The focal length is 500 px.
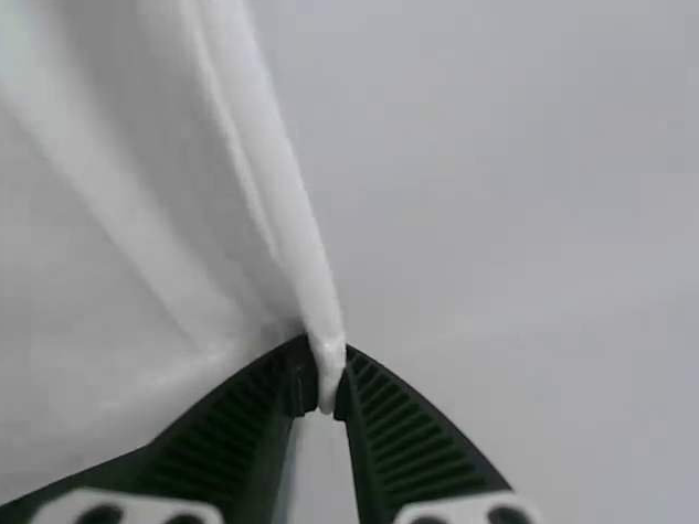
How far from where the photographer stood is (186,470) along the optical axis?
2.98 inches

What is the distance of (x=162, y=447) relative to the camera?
78 millimetres

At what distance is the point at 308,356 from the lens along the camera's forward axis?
0.113m

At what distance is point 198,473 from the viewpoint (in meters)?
0.076

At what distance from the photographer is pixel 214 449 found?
81 millimetres

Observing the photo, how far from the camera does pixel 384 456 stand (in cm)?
8.2

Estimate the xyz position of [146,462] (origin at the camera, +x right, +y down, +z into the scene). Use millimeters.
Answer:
(-31, 30, 76)

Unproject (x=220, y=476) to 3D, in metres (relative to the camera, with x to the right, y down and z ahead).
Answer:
(-0.020, 0.033, 0.076)

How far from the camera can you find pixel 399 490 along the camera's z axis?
7.5 centimetres

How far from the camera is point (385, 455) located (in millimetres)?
82

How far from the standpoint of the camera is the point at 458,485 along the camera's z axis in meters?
0.076
